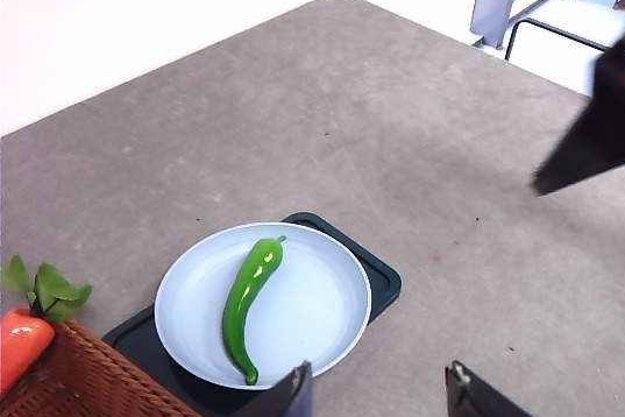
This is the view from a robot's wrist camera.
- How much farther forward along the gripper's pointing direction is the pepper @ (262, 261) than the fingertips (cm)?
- approximately 40.2 centimeters
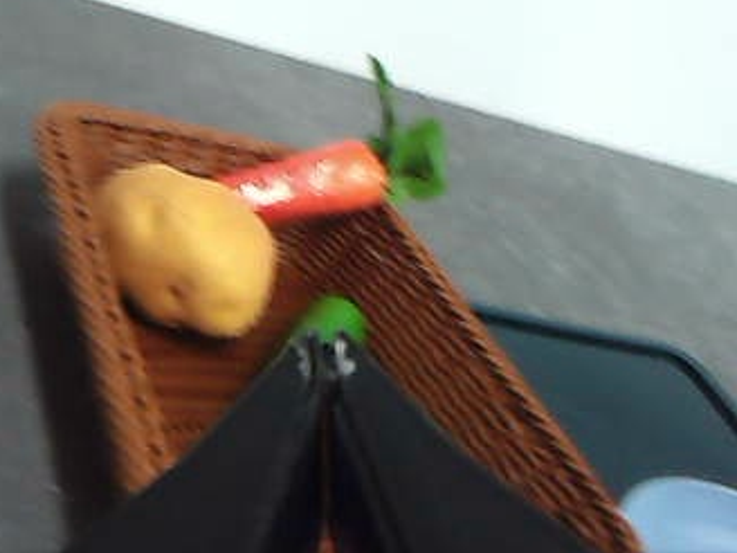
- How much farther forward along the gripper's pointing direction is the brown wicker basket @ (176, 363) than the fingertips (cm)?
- approximately 25.9 centimeters
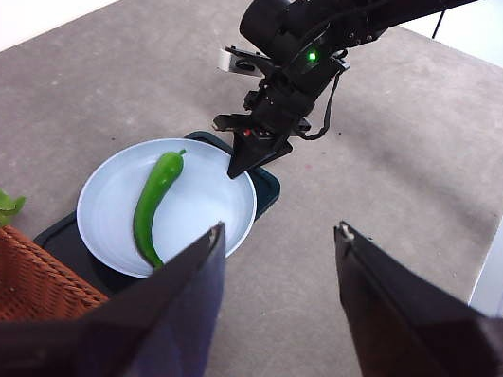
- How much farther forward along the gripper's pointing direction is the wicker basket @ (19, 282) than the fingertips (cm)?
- approximately 23.7 centimeters
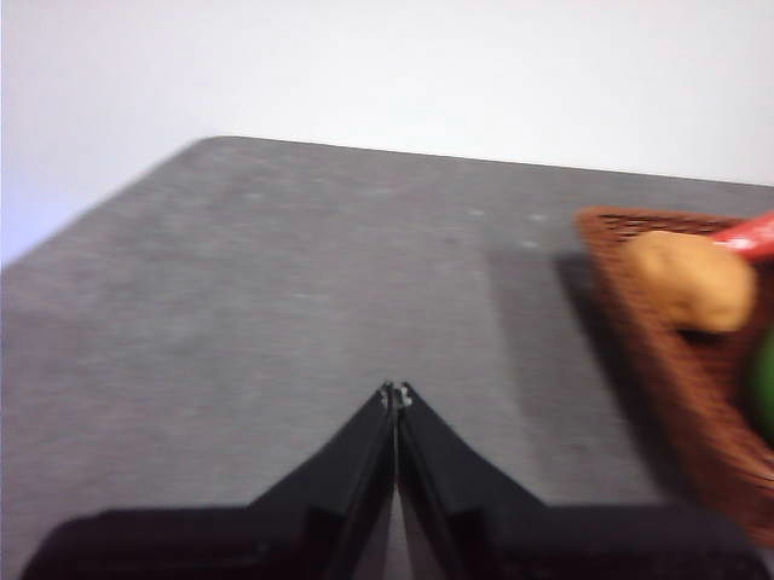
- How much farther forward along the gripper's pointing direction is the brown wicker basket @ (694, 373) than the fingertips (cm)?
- approximately 11.7 centimeters
